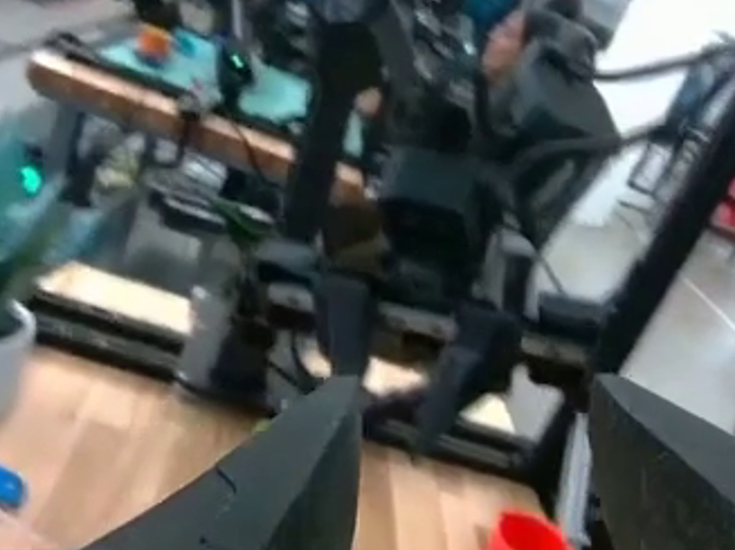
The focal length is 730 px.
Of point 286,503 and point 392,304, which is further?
point 392,304

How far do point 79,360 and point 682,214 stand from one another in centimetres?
63.7

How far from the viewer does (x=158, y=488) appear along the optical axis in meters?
0.636

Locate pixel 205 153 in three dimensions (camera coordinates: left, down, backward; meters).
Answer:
(0.380, -0.287, -1.763)

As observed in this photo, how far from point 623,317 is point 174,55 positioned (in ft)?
5.371

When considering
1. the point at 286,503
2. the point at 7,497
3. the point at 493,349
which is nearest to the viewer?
the point at 286,503

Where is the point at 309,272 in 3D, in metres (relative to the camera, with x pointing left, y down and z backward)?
(0.031, -0.001, -0.397)

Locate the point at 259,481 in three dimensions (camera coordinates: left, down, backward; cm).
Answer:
(1.0, 2.0, -7.1)

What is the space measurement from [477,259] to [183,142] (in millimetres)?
1493

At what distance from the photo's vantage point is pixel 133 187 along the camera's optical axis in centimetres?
275.8

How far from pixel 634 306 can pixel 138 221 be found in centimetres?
237.7

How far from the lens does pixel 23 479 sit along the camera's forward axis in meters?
0.592

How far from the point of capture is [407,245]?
1.260ft

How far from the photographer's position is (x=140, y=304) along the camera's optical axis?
33.99 inches

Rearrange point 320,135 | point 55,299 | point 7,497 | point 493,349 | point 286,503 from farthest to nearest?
point 55,299
point 320,135
point 7,497
point 493,349
point 286,503

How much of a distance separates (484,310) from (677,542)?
0.929 feet

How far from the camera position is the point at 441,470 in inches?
32.02

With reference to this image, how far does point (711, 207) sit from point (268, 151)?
3.917ft

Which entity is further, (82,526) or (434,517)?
(434,517)

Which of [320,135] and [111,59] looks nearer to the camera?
[320,135]

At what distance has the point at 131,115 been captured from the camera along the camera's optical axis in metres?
1.724

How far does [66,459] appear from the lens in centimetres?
62.8

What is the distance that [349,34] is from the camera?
657mm
